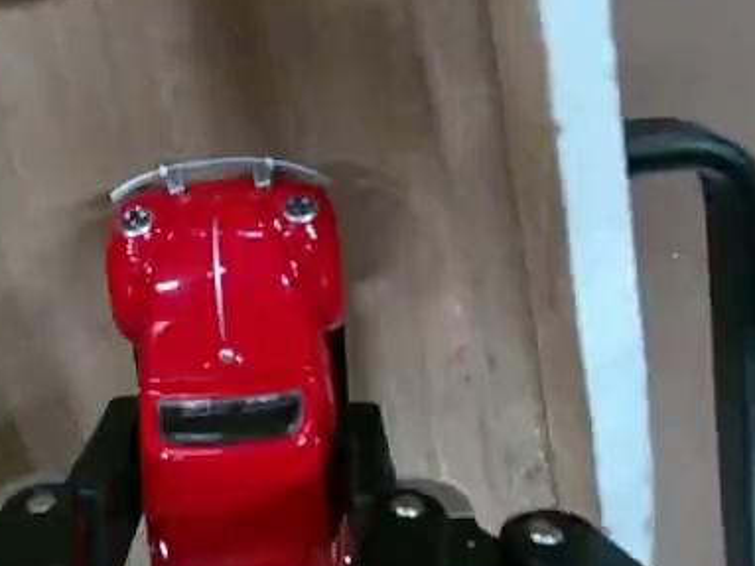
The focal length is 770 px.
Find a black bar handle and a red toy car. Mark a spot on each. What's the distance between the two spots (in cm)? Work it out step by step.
Black bar handle: at (661, 144), depth ≈ 12.9 cm
Red toy car: at (221, 267), depth ≈ 13.5 cm
Offset in the image plane ≈ 7.8 cm
Depth offset = 13.5 − 12.9 = 0.6 cm
Total distance = √(offset in the image plane² + depth offset²) = √(7.8² + 0.6²) = 7.8 cm
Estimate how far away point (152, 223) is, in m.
0.14
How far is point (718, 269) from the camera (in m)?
0.14
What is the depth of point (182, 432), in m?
0.12
